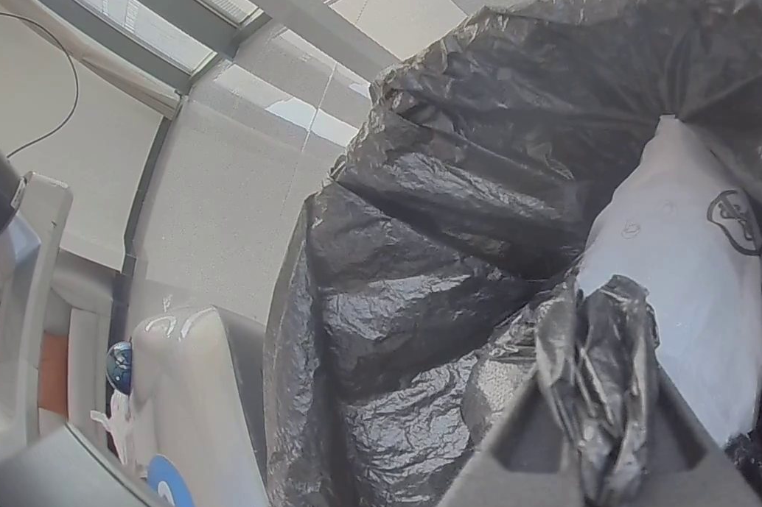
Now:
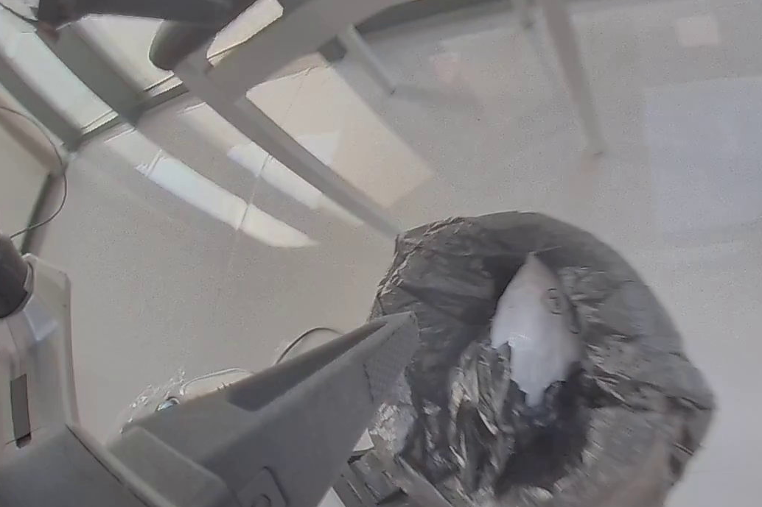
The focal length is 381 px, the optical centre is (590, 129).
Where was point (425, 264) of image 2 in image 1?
[403, 131]
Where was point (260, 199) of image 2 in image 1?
[326, 108]
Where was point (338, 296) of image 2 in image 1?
hidden
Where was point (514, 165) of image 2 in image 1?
hidden
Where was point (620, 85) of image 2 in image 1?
out of view
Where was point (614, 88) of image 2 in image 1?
out of view
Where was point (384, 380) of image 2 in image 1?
on the gripper
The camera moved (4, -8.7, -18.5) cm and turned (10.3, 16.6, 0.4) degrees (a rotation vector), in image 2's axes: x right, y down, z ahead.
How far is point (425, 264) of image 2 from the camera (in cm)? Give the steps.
Same point in image 1: (403, 131)
Lens distortion: too large to triangulate
Depth by eye: about 27.6 cm
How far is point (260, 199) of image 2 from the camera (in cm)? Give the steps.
Same point in image 1: (326, 108)
Lens distortion: too large to triangulate
Depth by eye: about 66.1 cm
